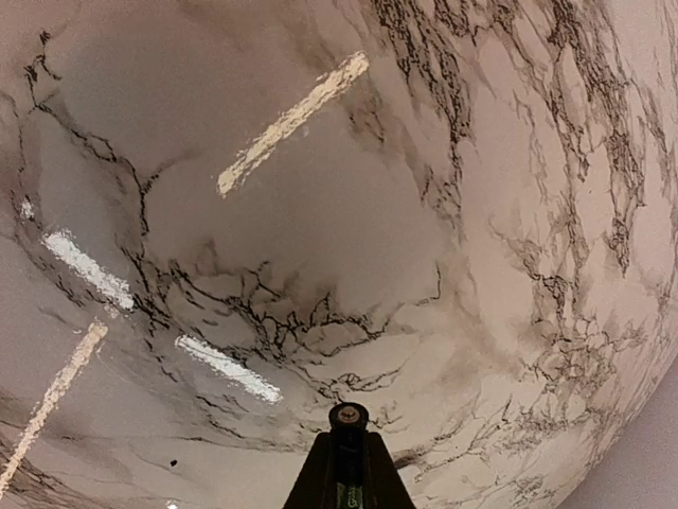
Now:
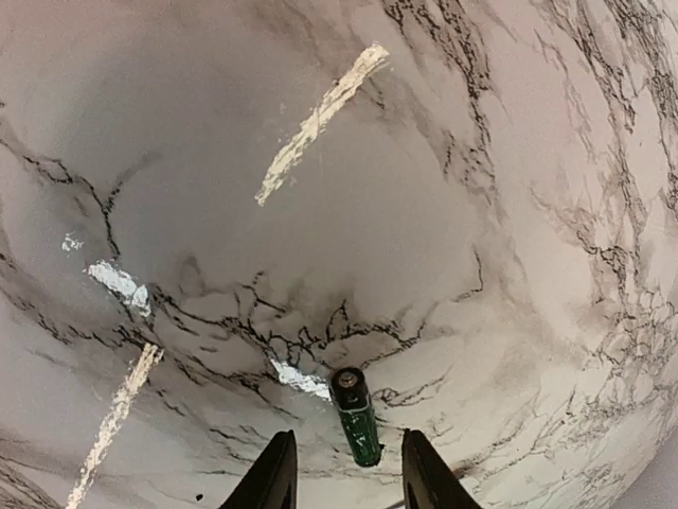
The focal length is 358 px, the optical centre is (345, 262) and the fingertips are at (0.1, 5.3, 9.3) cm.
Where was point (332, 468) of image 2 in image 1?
[295, 443]
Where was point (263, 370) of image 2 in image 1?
[253, 346]
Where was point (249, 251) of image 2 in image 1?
[259, 243]
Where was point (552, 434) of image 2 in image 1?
[488, 437]
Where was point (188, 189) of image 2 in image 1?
[217, 184]
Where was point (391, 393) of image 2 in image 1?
[354, 378]
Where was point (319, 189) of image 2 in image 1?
[321, 199]
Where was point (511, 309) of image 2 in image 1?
[461, 317]
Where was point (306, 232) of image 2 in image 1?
[306, 233]
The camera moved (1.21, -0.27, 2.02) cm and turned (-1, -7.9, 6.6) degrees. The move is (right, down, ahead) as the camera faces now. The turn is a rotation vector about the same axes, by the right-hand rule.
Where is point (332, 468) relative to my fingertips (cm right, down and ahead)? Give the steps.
Match in image 1: (295, 443)
Lens distortion: noticeable, but triangulation still works here
Corrected for the turn = (295, 443) rotated by (1, 7.9, -6.6) degrees = (365, 436)
Parallax in x = 365 - 332 = 33 px
Pixels from centre = 365 - 345 = 20 px
Depth = (focal length * move right - pixels from centre * move ahead) / parallax = (358 * 1.21 - 20 * 2.02) / 33 = (433.18 - 40.4) / 33 = 392.78 / 33 = 11.9 cm
Right of the camera: about -0.5 cm
Down from the camera: about 7.7 cm
From the fingertips = (right, down, depth) - fingertips = (-0.5, 7.7, 11.9) - (0.1, 5.3, 9.3) = (-0.6, 2.4, 2.6) cm
Would the fingertips close on that exact spot? no
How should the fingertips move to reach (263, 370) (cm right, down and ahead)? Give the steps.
Match in image 1: (253, 346)
Lens distortion: small
Corrected for the turn = (253, 346) rotated by (1, 7.9, -6.6) degrees = (314, 344)
Parallax in x = 314 - 263 = 51 px
Pixels from centre = 314 - 345 = -31 px
Depth = (focal length * move right - pixels from centre * move ahead) / parallax = (358 * 1.21 - (-31) * 2.02) / 51 = (433.18 - (-62.62)) / 51 = 495.8 / 51 = 9.7 cm
Right of the camera: about -2.3 cm
Down from the camera: about 3.1 cm
From the fingertips = (right, down, depth) - fingertips = (-2.3, 3.1, 9.7) - (0.1, 5.3, 9.3) = (-2.4, -2.2, 0.4) cm
Would the fingertips close on that exact spot? no
